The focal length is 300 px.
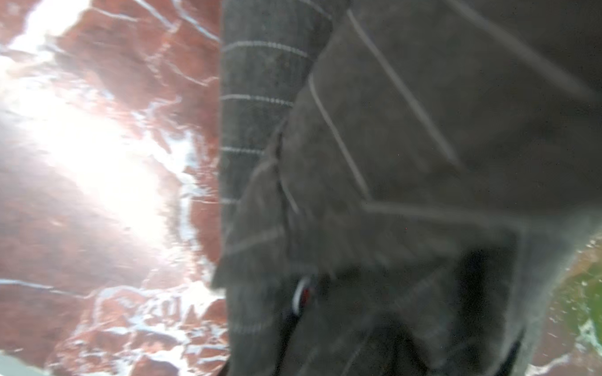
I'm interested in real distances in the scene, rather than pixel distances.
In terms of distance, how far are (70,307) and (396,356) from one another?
0.448 feet

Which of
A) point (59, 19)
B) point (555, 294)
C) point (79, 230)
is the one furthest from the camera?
point (555, 294)

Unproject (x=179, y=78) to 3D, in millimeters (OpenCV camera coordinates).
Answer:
(-47, -40, 122)

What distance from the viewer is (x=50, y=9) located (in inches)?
4.22

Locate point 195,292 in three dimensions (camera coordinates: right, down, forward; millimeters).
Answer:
(-50, 47, 148)

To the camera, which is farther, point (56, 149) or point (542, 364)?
point (542, 364)

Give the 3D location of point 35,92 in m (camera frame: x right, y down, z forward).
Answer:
(-0.093, -0.032, 0.113)

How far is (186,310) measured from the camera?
0.149 meters

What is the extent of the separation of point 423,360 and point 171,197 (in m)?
0.111

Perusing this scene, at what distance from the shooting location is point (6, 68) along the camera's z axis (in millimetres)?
109

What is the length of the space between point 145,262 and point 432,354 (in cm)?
12.1

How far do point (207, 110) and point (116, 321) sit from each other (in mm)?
99

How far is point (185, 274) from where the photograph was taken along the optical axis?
14.4 cm

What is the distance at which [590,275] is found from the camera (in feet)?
0.742

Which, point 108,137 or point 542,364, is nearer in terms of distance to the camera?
point 108,137

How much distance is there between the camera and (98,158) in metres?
0.123

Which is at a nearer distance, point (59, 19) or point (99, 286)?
point (59, 19)

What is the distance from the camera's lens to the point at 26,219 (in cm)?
12.3

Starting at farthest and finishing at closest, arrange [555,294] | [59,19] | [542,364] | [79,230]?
[542,364] → [555,294] → [79,230] → [59,19]

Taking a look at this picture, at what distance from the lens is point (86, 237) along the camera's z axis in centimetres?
13.0

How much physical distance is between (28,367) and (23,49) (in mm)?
123

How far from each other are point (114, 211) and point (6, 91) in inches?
2.01

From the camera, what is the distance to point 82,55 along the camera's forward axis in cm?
11.3
